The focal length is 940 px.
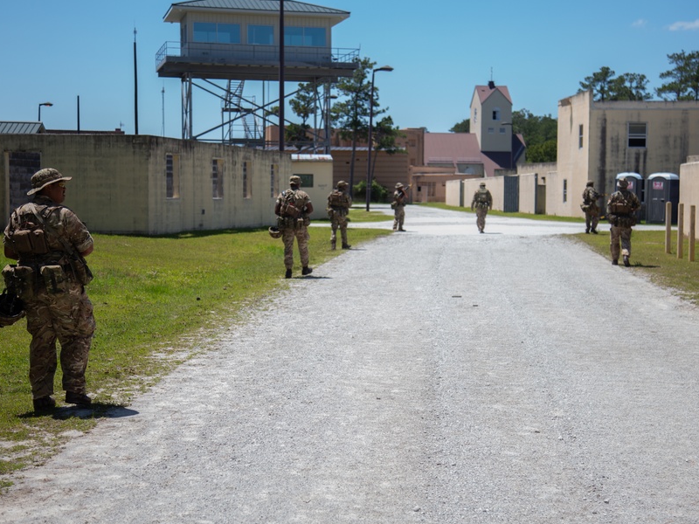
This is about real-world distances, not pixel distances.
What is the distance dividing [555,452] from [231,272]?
13258mm

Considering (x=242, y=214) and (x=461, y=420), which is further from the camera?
(x=242, y=214)

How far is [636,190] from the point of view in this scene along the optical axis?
4390cm

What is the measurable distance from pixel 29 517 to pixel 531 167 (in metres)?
58.4

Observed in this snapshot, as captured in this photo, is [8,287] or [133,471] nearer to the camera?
[133,471]

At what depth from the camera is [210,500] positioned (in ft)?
16.9

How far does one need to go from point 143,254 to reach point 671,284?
11261 millimetres

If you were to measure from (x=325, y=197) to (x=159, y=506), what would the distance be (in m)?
38.4

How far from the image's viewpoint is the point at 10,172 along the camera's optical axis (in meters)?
25.4

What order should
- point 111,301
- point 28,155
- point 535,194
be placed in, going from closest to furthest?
point 111,301
point 28,155
point 535,194

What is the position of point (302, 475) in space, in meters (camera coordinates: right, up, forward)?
(-0.28, -1.26, 5.57)

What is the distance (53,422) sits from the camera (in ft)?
22.8

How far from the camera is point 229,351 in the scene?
32.5 feet

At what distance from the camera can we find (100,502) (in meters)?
5.14

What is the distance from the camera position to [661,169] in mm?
45394

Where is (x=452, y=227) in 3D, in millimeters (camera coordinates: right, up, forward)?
(3927, 1320, 35782)

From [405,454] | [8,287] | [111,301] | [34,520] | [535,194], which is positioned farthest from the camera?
[535,194]

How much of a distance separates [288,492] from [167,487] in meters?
0.70

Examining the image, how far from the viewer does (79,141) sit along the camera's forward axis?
26.7 metres

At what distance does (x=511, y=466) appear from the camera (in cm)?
571

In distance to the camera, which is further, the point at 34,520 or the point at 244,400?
the point at 244,400

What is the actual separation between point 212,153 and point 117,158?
5113 millimetres

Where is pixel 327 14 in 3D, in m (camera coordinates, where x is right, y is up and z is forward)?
(-1.16, 12.96, 49.11)
